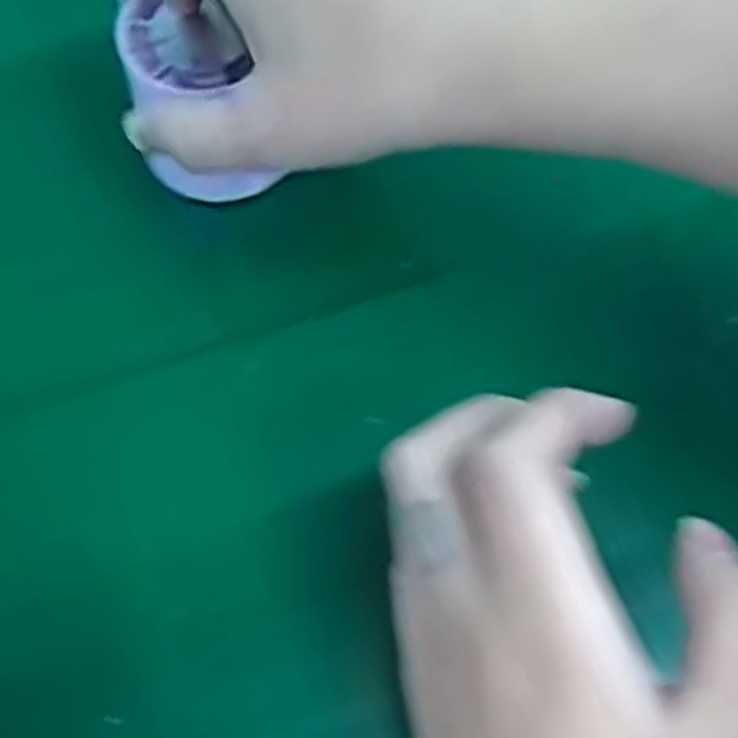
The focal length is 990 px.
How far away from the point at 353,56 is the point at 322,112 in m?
0.017

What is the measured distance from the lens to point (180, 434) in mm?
331

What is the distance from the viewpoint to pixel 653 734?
21.3 centimetres

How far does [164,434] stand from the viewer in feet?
1.078

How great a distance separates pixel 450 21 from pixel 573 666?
160 mm

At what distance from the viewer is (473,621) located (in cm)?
22.8

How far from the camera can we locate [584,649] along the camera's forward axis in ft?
0.709

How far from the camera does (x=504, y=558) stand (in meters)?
0.228

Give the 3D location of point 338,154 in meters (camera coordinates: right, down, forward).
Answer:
(-0.009, -0.057, 0.288)

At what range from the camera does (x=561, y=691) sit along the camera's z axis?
0.214m

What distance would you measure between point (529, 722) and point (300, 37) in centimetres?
18.4

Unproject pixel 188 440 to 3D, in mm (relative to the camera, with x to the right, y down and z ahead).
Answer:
(-61, 25, 331)

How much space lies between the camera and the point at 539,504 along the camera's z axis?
0.748ft

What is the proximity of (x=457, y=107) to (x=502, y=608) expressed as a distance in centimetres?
12.9

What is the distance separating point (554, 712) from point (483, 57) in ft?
0.526

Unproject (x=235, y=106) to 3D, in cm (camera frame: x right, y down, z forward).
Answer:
(-3.8, -7.1, 29.3)

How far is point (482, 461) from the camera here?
0.770 feet
